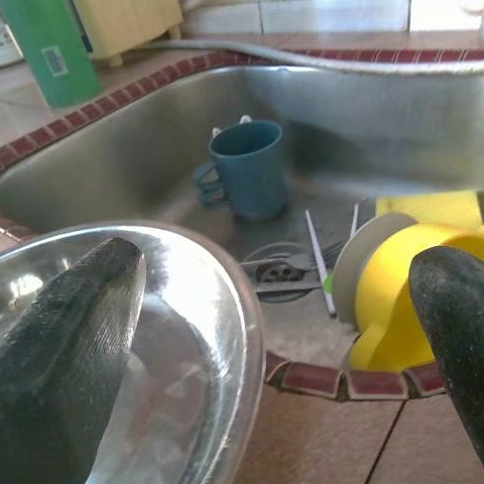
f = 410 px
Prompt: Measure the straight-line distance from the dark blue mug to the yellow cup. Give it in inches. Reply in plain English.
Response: Straight-line distance, the dark blue mug to the yellow cup: 9 inches.

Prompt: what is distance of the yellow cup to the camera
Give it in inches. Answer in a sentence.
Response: The estimated depth of the yellow cup from the camera is 10 inches.

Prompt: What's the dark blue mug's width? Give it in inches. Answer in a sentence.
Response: In reality, the dark blue mug is 4 inches wide.

